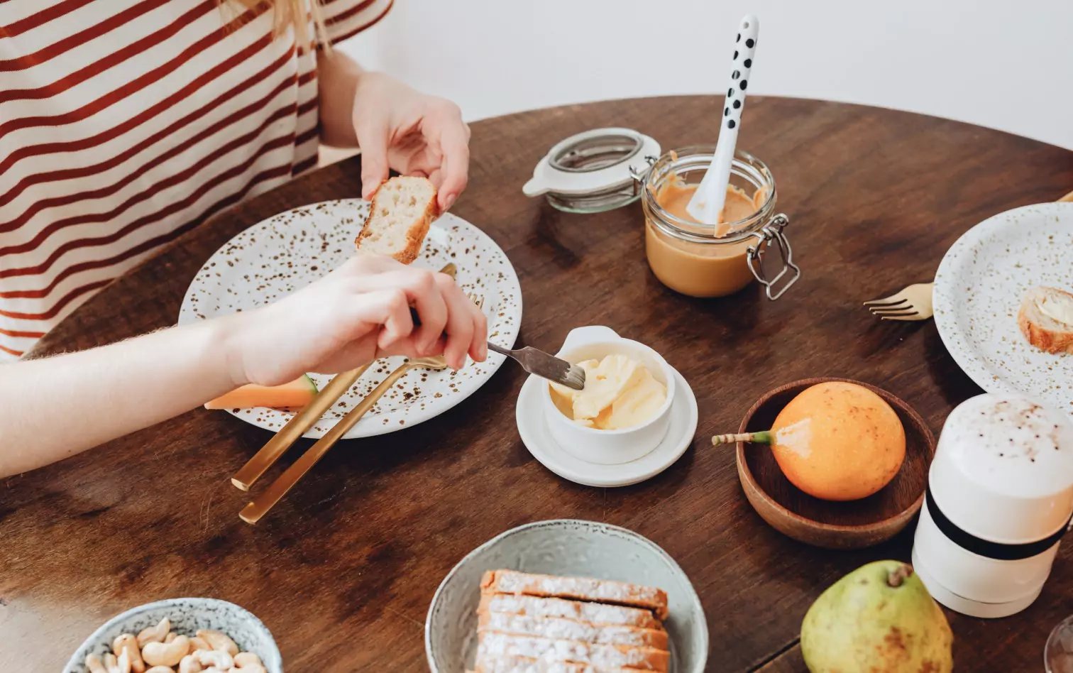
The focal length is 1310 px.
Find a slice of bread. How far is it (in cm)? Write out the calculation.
Position in the image: (572, 631)
Opposite edges: (480, 620), (666, 642)
Size in the image = sqrt((666 - 480)**2 + (642 - 620)**2) = 187 px
Physical size ~ 10.7 cm
Depth = focal length * physical size / size in the image = 1310 * 10.7 / 187 = 75.0 cm
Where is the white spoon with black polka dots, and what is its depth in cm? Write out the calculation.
Position in the image: (727, 129)
Opposite edges: (705, 223), (754, 17)
Size in the image = sqrt((754 - 705)**2 + (223 - 17)**2) = 212 px
Physical size ~ 15.8 cm
Depth = focal length * physical size / size in the image = 1310 * 15.8 / 212 = 97.6 cm
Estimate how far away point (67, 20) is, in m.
1.022
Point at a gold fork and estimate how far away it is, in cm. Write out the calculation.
Position in the image: (335, 437)
Opposite edges: (243, 519), (481, 304)
Size in the image = sqrt((481 - 243)**2 + (519 - 304)**2) = 321 px
Physical size ~ 21.6 cm
Depth = focal length * physical size / size in the image = 1310 * 21.6 / 321 = 88.1 cm
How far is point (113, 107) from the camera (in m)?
1.065
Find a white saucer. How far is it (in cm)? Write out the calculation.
Position in the image: (595, 470)
Opposite edges: (523, 440), (692, 442)
Size in the image = sqrt((692 - 523)**2 + (442 - 440)**2) = 169 px
Physical size ~ 11.4 cm
Depth = focal length * physical size / size in the image = 1310 * 11.4 / 169 = 88.4 cm
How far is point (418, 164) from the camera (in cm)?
110.1
